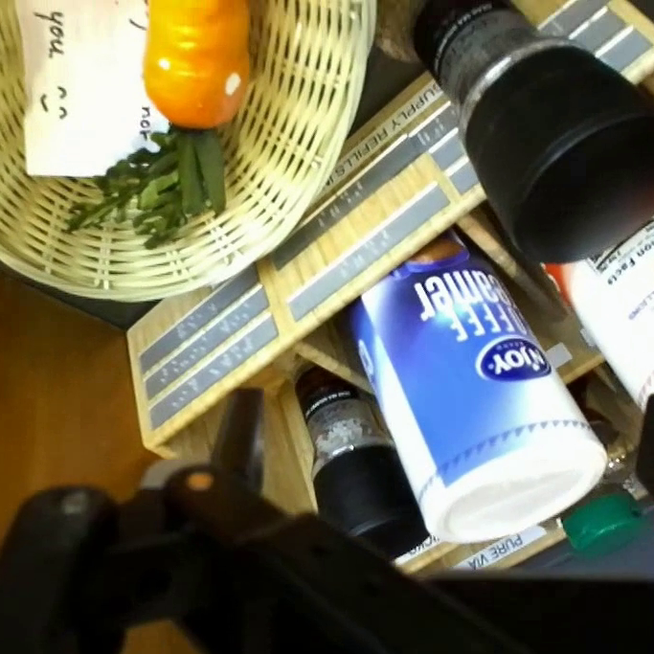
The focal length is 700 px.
Of the creamer and the wooden box, the more remote from the camera is the wooden box.
In reality, the creamer is 7.3 cm wide.
From the creamer at pixel x=479, y=392 to the black-capped grinder at pixel x=566, y=143 it is 10.5 cm.
As the crow flies, the basket at pixel x=298, y=192 to the wooden box at pixel x=374, y=212 is 3.8 cm.
Physically, the creamer is about 12.6 cm in length.
